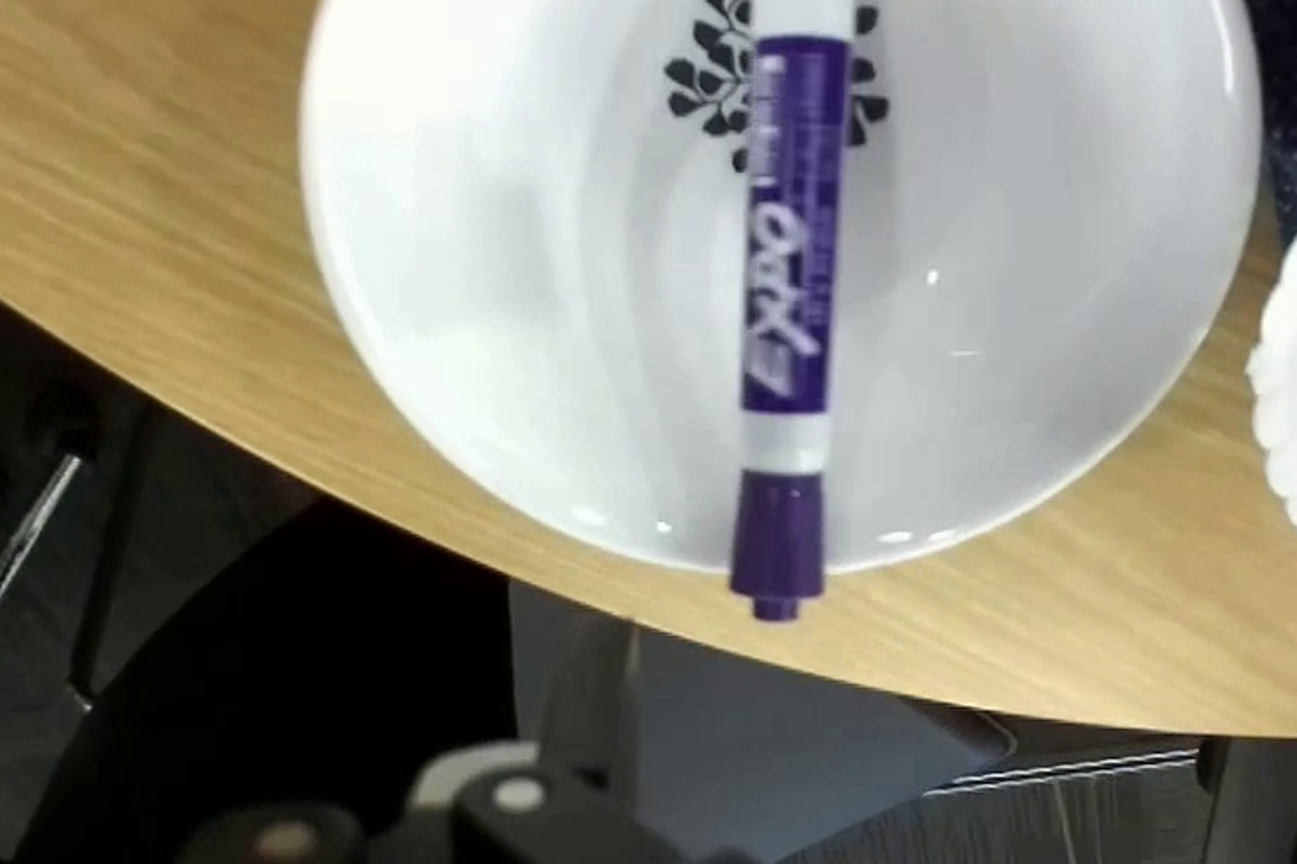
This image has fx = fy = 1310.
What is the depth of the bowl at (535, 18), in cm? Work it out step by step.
Real size ≈ 14.4 cm
Opposite edges: (310, 222), (1248, 222)
Size in the image = 1248 − 310 = 938 px
Distance from the camera = focal length × real size ÷ size in the image = 1310 × 14.4 ÷ 938 = 20.1 cm
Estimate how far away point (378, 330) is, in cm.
20.6
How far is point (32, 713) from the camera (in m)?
1.446
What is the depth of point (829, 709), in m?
0.481
